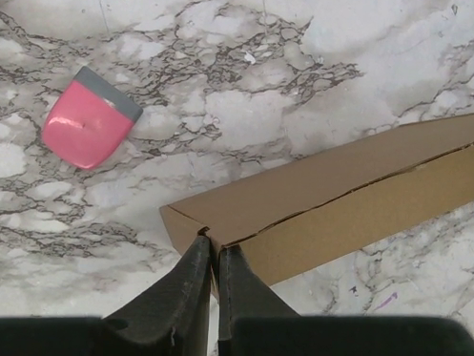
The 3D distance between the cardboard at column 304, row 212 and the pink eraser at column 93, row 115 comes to 0.148 m.
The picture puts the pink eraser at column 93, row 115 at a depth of 0.241 m.
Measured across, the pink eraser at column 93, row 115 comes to 0.042 m.
